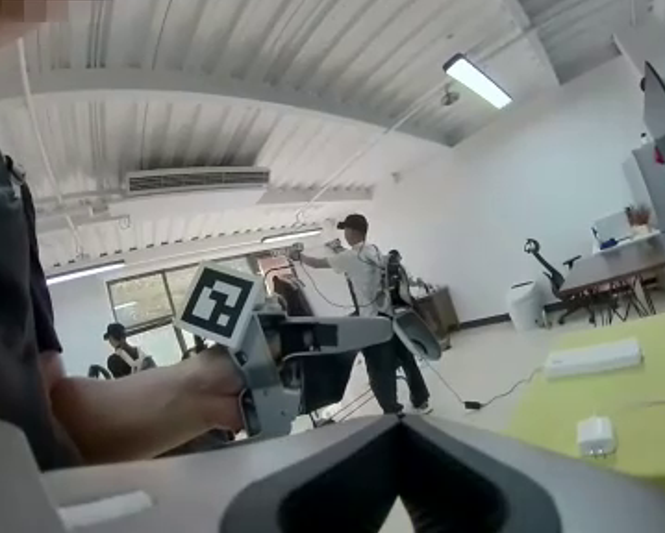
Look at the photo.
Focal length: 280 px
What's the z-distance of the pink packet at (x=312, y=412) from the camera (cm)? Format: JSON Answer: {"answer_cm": null}
Find a charger. Give the pixel, then the depth in cm. Format: JSON Answer: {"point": [593, 435], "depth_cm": 25.0}
what depth is pixel (x=621, y=380) at
Give it in cm. Format: JSON Answer: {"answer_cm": 33.0}
Where in the image do you see any strip, and how far from the camera (in cm)? Format: JSON Answer: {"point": [593, 358], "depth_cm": 41.6}
which one is more distant pixel (x=249, y=291) or pixel (x=188, y=235)
Format: JSON Answer: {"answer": "pixel (x=188, y=235)"}
